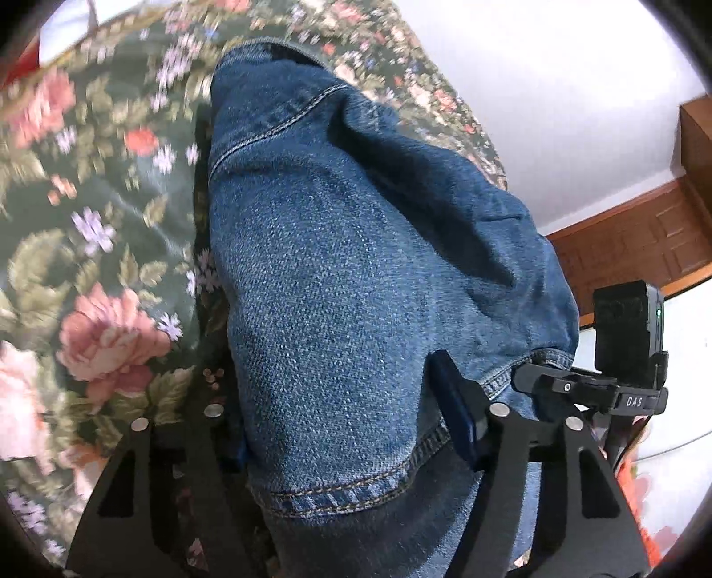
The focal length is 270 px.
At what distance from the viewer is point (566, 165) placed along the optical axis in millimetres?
1268

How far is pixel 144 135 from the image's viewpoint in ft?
0.34

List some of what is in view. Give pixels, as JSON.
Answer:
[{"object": "floral bedspread", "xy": [89, 249]}, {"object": "denim garment", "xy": [356, 276]}]

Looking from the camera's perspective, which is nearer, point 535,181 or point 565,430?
point 565,430

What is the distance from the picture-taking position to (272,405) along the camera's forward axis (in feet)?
0.24

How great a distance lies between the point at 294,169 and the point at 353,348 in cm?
7.1

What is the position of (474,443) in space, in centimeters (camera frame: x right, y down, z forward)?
(3.3, 4.5, 6.3)

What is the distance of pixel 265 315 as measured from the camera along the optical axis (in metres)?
0.08

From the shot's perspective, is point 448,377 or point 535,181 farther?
point 535,181

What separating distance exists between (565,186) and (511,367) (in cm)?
203.2

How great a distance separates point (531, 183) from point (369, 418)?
1.98 meters

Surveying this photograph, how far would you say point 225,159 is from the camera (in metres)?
0.10

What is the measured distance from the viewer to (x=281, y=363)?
0.08 meters

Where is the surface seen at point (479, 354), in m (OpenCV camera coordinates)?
(0.068, 0.037, 0.138)

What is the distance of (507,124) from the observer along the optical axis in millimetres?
1134

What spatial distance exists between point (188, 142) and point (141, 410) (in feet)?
0.48

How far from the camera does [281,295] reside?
0.271 ft

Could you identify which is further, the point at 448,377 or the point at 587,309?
the point at 587,309
